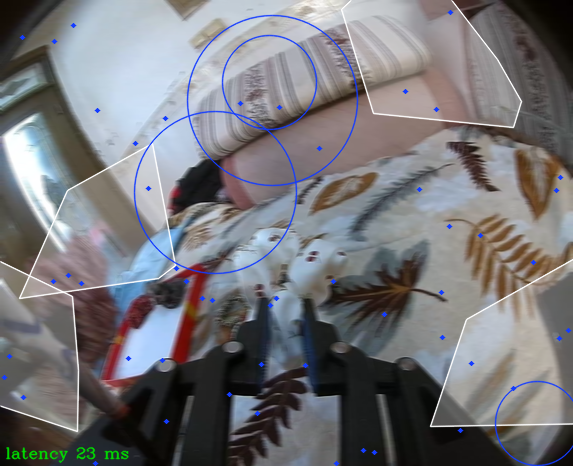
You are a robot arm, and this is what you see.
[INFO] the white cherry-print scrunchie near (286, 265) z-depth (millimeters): 139
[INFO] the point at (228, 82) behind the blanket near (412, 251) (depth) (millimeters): 365
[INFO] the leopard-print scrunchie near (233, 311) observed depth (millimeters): 329
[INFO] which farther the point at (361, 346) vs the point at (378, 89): point at (378, 89)
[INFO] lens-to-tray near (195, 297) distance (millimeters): 388
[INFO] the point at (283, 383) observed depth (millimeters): 197
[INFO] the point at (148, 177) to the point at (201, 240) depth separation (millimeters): 486
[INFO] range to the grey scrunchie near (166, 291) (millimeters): 409
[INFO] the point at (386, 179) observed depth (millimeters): 380
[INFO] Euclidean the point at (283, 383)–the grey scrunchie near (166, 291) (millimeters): 326
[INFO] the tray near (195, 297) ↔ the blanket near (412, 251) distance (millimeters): 369
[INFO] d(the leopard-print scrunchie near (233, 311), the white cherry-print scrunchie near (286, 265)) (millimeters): 225
